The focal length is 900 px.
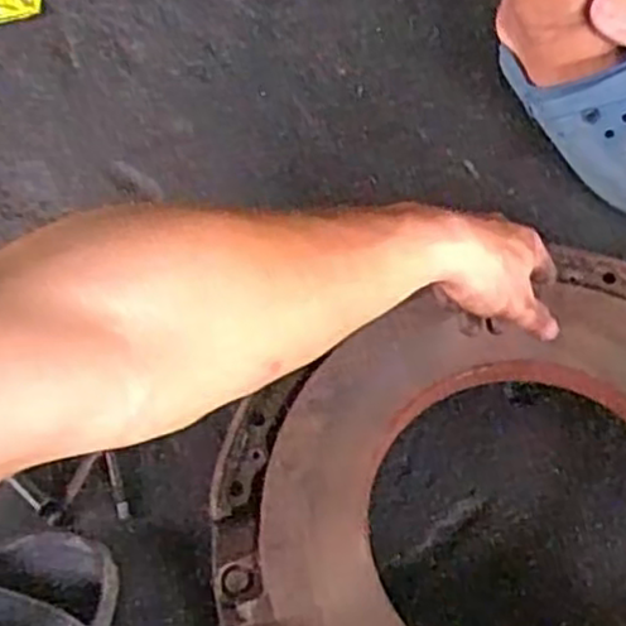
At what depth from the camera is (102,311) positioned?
1.011 ft

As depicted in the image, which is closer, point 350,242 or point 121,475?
point 350,242

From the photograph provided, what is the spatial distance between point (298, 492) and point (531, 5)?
18.83 inches

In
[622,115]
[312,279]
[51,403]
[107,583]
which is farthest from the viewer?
[622,115]

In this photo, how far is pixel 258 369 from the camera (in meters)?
0.367

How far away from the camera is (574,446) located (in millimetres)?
696

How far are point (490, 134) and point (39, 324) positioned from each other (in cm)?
66.7

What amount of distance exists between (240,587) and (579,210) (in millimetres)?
453

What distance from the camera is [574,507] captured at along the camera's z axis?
0.689 m

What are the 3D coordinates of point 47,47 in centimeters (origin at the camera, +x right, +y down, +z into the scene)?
(-27.8, -27.8, 96.5)

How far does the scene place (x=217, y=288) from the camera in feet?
1.127

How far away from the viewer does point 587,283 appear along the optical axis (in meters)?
0.735

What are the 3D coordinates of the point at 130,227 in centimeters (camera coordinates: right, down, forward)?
(-6.5, -3.0, 32.6)

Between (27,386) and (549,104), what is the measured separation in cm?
65.1

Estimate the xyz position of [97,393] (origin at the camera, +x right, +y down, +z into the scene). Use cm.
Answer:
(-7.1, 2.7, 29.8)

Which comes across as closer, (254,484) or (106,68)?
(254,484)

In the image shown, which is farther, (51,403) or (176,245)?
(176,245)

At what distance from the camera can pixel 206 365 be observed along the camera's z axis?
0.343m

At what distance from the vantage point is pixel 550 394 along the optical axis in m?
0.706

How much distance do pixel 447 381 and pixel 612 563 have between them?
0.614ft

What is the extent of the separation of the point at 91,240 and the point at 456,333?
17.38 inches

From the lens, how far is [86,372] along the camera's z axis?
0.297 metres

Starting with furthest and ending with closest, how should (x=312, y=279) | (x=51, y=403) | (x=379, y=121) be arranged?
(x=379, y=121) > (x=312, y=279) > (x=51, y=403)
